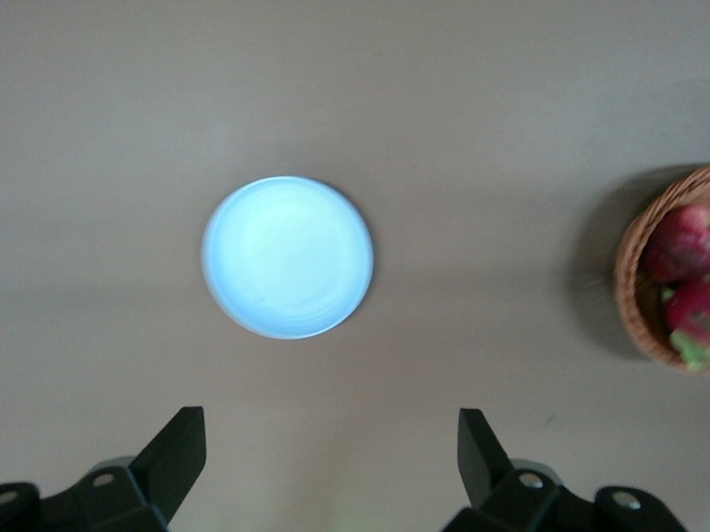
After a vertical flip (top swapped with bottom), which half of the image would the apple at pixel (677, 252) be in, left or right?
right

To slide the apple to the horizontal centre of the photo, which way should it move, right or left?
left

